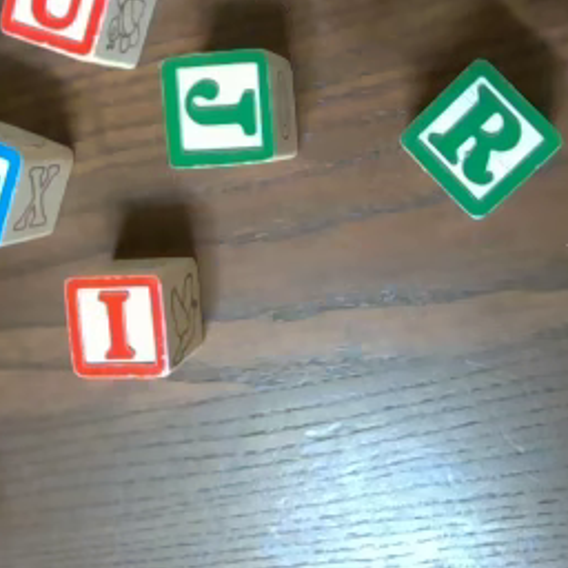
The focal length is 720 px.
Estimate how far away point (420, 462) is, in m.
0.225
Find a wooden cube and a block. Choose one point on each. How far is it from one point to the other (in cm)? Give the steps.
Wooden cube: at (132, 307), depth: about 20.4 cm
Block: at (229, 100), depth: about 19.2 cm
Offset across the image: about 6.3 cm
Depth offset = 20.4 - 19.2 = 1.2 cm
Distance = sqrt(offset across the image^2 + depth offset^2) = sqrt(6.3^2 + 1.2^2) = 6.4 cm
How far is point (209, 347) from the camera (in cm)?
23.3
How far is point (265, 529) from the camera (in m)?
0.237
